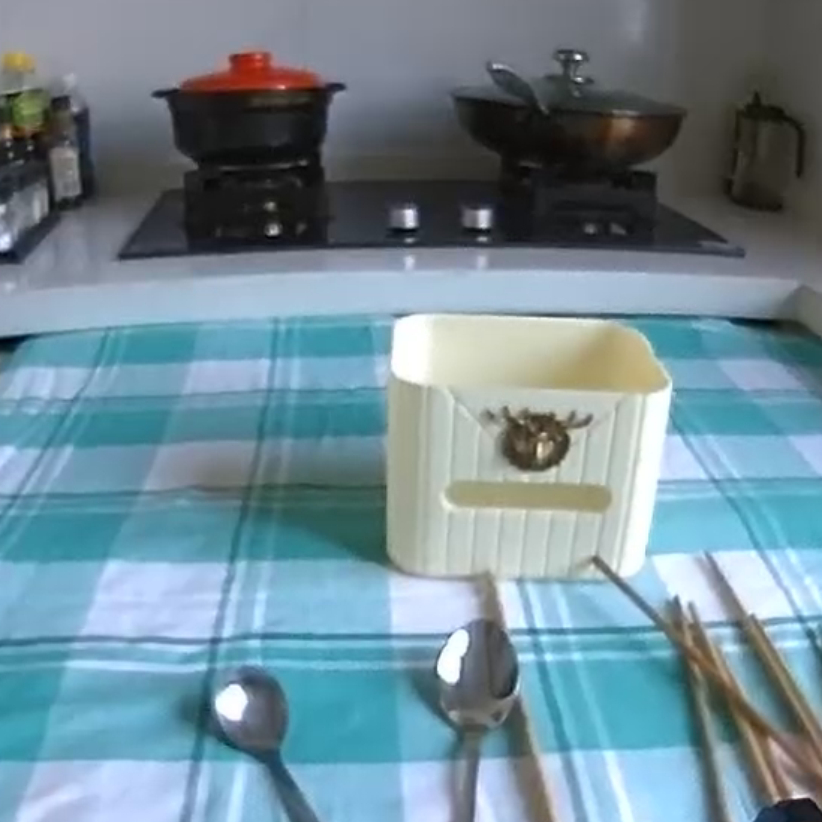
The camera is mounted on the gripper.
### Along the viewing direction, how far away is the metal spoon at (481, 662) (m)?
Close to 0.464m.

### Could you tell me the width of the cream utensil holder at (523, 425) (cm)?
Just about 15.7cm.

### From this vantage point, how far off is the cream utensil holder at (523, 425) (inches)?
About 19.7in.

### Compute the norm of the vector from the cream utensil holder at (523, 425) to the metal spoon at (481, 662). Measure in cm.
Best guess: 13.3cm.

